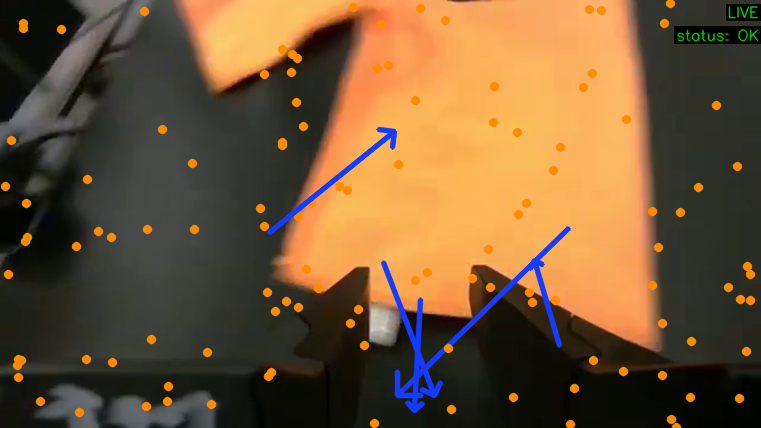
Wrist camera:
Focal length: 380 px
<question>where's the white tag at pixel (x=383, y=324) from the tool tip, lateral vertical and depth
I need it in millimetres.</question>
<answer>10 millimetres left, 53 millimetres down and 52 millimetres forward in the hand's frame.</answer>
